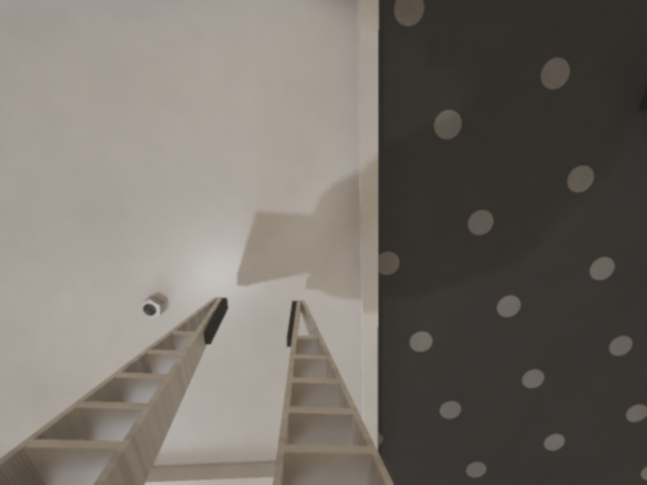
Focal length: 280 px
Input: Which is further into the scene, the spot at pixel x=300, y=86 or the spot at pixel x=528, y=252? Use a full sentence.
Output: Out of the spot at pixel x=300, y=86 and the spot at pixel x=528, y=252, the one further from the camera is the spot at pixel x=528, y=252.
Input: Which is further into the scene, the spot at pixel x=405, y=347 or the tray at pixel x=187, y=208? Use a full sentence.
Output: Out of the spot at pixel x=405, y=347 and the tray at pixel x=187, y=208, the one further from the camera is the spot at pixel x=405, y=347.
Input: Where along the depth axis is the nut at pixel x=149, y=311, counting from the camera? (in millimetres) Use a full sentence.
Output: The nut at pixel x=149, y=311 sits 140mm from the camera.
Input: Of the two, the spot at pixel x=201, y=58 and the spot at pixel x=404, y=288, which one is farther back? Use a full sentence.
Output: Seen from the camera, of the spot at pixel x=201, y=58 and the spot at pixel x=404, y=288 the further one is the spot at pixel x=404, y=288.
Input: Let me know the depth of the spot at pixel x=70, y=247. (in millimetres) Use a full sentence.
Output: In this image, the depth of the spot at pixel x=70, y=247 is roughly 134mm.
Input: Find the depth of the spot at pixel x=114, y=224. (in millimetres) Use a full sentence.
Output: The spot at pixel x=114, y=224 appears at a camera distance of 132mm.
